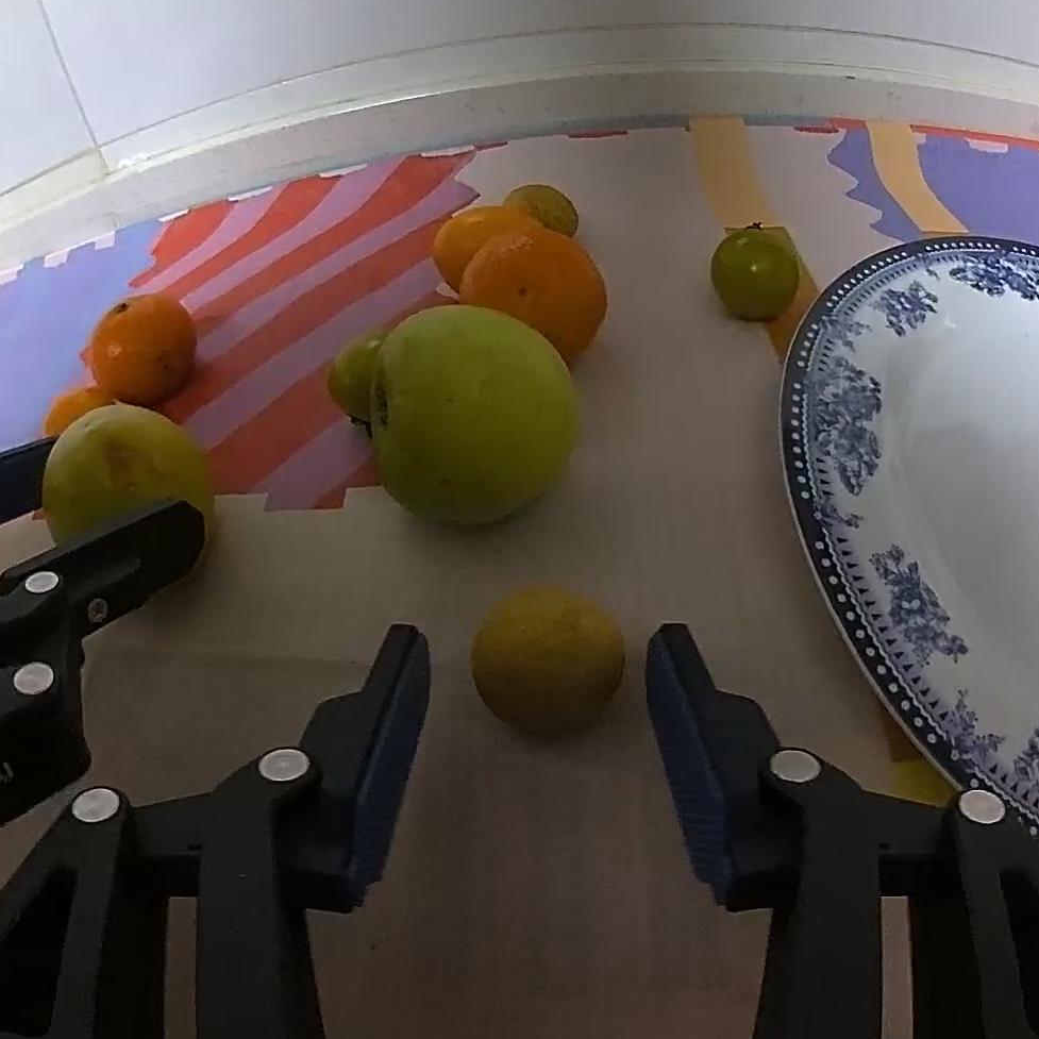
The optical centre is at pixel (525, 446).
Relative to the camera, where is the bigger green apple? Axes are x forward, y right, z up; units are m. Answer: (0.129, -0.012, 0.010)
